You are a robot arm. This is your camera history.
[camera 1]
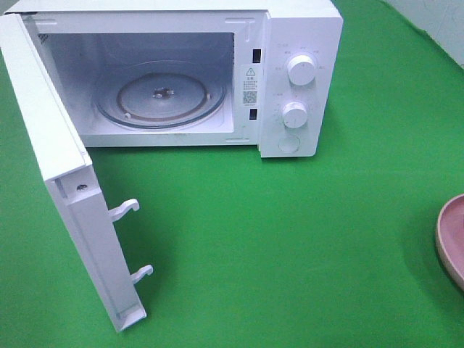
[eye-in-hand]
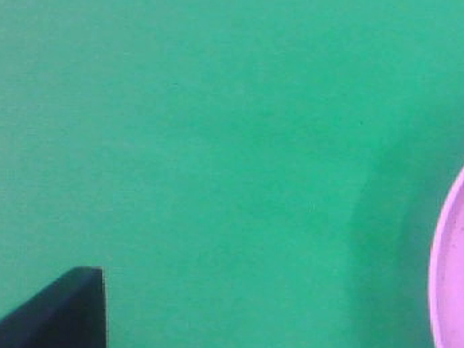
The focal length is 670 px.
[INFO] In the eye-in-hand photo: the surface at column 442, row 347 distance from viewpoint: 27.9 cm
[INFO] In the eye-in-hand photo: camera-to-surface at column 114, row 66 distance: 35.7 cm
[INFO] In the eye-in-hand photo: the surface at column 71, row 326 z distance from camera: 10.3 cm
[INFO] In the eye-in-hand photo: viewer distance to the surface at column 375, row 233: 31.9 cm
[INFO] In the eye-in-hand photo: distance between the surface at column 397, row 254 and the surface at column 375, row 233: 1.4 cm
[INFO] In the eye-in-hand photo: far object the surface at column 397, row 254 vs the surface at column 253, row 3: the surface at column 253, row 3
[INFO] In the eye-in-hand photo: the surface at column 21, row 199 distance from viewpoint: 34.0 cm
